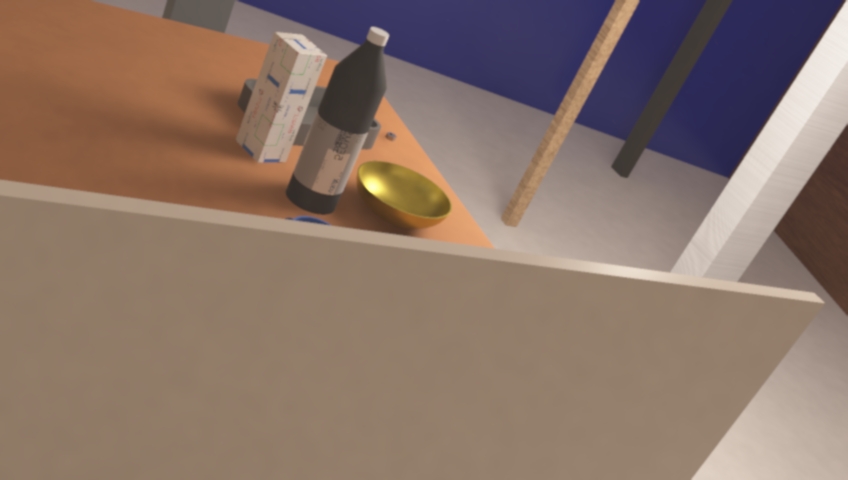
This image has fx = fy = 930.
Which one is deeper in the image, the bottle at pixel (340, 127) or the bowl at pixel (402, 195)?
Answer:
The bowl
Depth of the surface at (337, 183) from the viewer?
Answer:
1.50 m
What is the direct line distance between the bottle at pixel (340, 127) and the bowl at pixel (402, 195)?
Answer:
0.27 m
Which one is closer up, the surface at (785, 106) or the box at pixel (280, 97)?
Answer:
The box at pixel (280, 97)
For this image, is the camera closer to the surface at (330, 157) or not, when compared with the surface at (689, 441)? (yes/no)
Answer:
No
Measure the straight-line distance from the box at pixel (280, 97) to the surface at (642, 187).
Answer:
3.22 m
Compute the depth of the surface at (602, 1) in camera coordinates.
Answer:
4.58 m
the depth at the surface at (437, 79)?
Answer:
4.58 m
